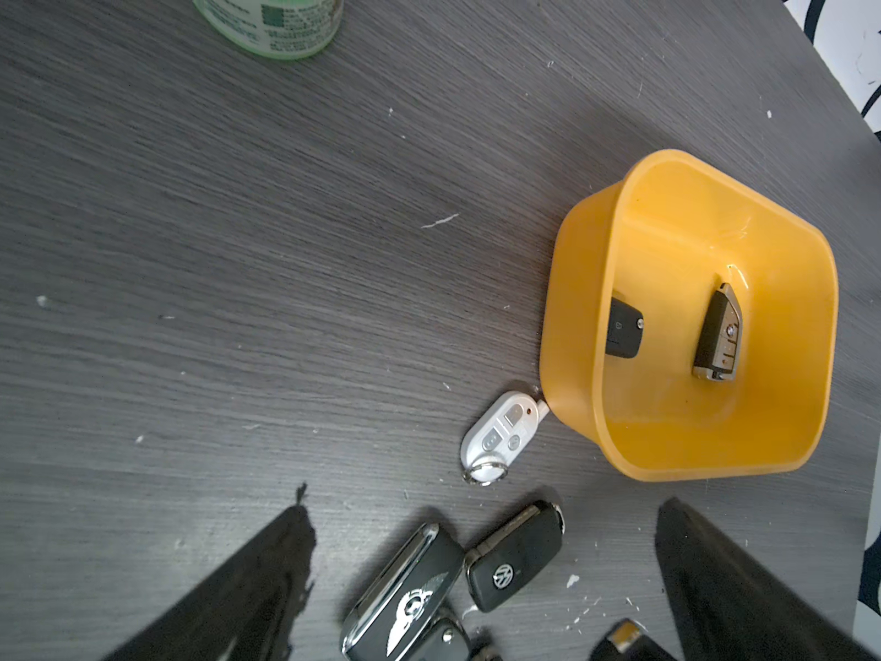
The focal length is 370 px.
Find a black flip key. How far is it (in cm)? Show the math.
Pixel: (506, 561)
Edges: (469, 589), (562, 519)
Size in the image = √((562 − 469)² + (589 − 519)²) = 116 px
Actual size ≈ 6.7 cm
Depth = focal length × actual size ÷ size in the image = 370 × 6.7 ÷ 116 = 21.4 cm
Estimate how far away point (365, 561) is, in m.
0.190
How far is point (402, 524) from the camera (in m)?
0.198
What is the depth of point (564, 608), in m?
0.251
